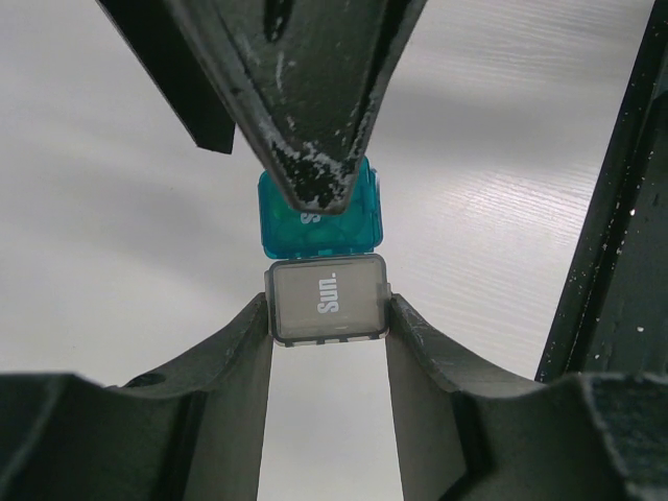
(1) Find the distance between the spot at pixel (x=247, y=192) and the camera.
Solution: 37.2cm.
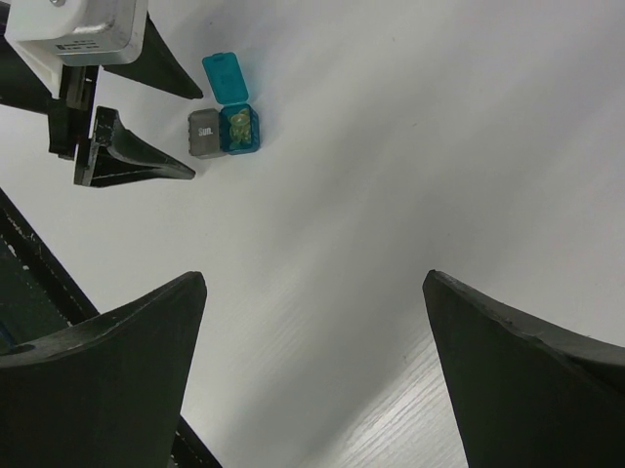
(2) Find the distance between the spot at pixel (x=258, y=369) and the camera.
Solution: 31.8cm.
